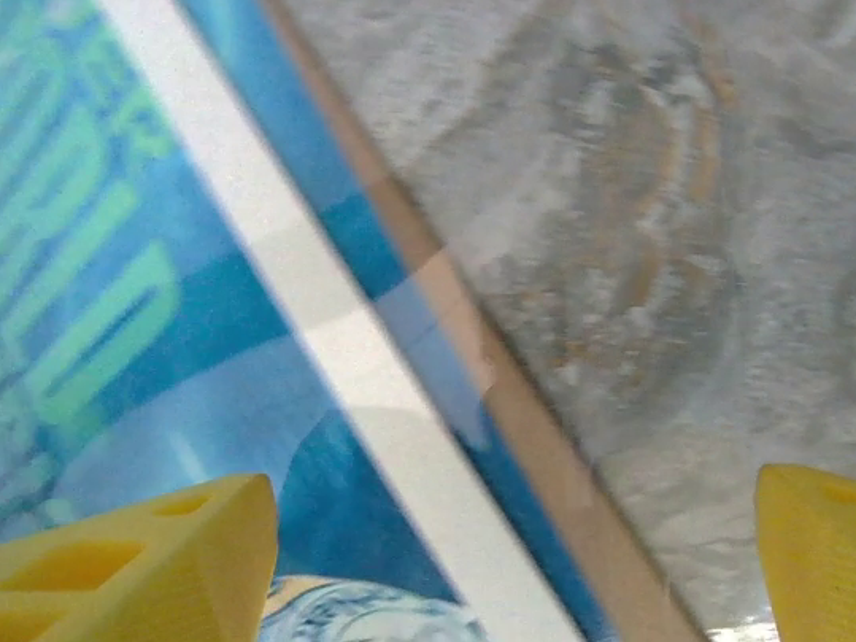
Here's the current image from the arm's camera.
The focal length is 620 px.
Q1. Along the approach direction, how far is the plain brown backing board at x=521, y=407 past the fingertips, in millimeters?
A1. 43 mm

